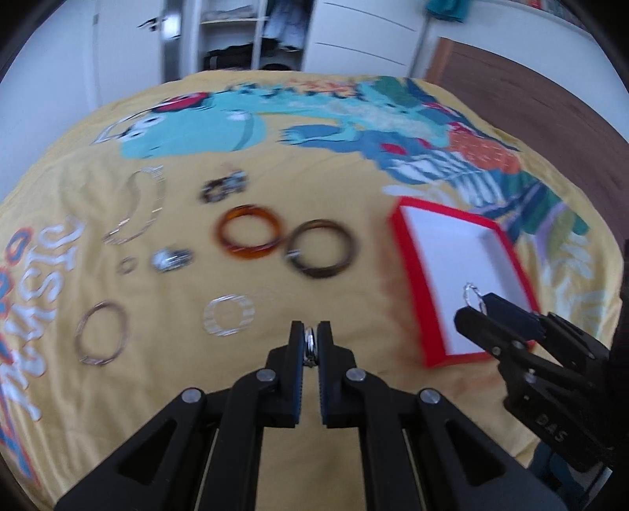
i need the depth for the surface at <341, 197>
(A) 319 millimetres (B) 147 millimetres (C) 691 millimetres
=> A
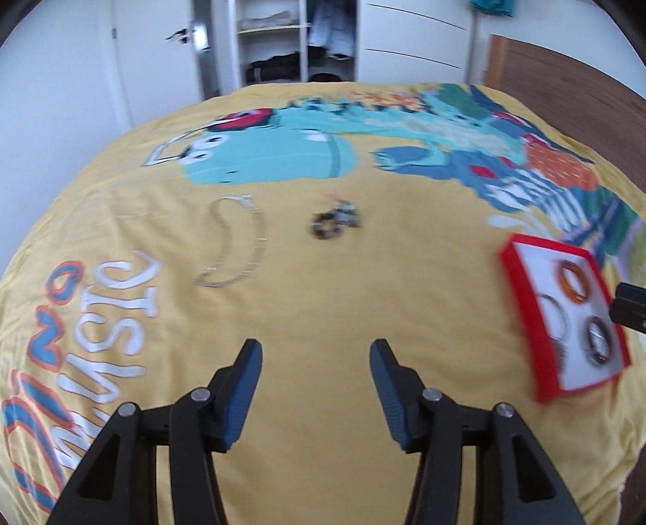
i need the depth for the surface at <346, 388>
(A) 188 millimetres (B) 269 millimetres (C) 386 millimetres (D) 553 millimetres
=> A
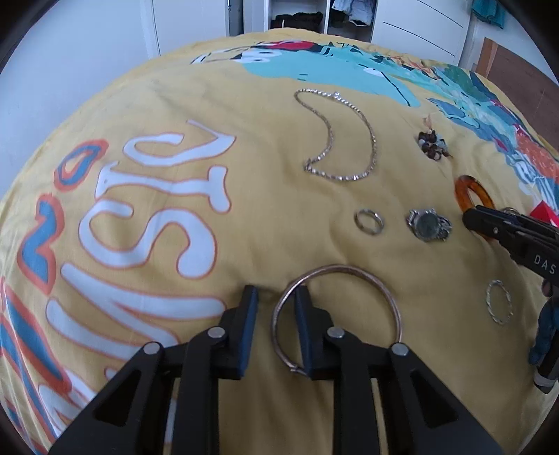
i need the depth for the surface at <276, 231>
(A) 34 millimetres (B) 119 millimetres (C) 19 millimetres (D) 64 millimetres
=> B
